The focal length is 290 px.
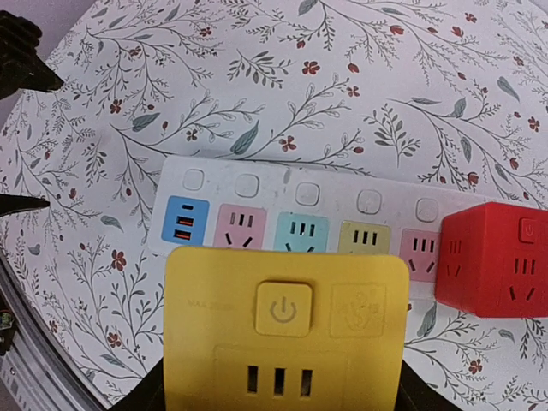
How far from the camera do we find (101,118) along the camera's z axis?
27.3 cm

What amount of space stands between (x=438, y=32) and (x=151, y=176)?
323 millimetres

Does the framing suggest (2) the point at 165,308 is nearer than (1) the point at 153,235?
Yes

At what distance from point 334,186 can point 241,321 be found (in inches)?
5.71

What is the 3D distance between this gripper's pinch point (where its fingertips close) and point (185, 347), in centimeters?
4.3

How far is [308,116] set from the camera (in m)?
0.238

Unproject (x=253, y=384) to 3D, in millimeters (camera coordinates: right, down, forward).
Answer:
(-5, 43, 60)

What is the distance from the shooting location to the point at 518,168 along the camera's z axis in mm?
202

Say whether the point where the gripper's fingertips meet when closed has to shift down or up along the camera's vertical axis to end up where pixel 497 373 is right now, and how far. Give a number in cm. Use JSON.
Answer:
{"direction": "down", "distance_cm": 9.4}

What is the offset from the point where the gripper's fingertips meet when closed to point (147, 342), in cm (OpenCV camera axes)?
(-11.3, 6.9, 12.7)

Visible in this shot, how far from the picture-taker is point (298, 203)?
0.638 feet

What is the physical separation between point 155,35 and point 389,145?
0.286 meters

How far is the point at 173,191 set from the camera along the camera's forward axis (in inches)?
8.22

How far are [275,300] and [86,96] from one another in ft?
1.161

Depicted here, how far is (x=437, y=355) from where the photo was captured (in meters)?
0.186

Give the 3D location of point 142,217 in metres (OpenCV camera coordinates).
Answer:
(-0.118, 0.012, 0.242)

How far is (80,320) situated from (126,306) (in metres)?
0.068

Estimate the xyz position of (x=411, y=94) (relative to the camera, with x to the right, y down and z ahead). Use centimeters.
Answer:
(12.1, -9.7, 22.9)

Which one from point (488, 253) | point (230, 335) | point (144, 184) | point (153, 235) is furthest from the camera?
point (144, 184)

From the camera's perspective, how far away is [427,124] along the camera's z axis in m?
0.222

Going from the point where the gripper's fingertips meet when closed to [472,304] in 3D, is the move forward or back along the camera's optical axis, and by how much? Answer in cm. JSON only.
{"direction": "forward", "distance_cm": 2.5}

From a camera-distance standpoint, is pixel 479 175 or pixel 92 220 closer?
pixel 479 175

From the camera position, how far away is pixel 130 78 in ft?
0.911

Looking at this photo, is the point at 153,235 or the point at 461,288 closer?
the point at 461,288

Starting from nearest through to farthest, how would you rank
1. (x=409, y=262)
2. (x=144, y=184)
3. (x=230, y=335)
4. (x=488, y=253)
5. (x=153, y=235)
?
(x=230, y=335)
(x=488, y=253)
(x=409, y=262)
(x=153, y=235)
(x=144, y=184)

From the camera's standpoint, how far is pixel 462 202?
178 mm

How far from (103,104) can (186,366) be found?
0.315 m
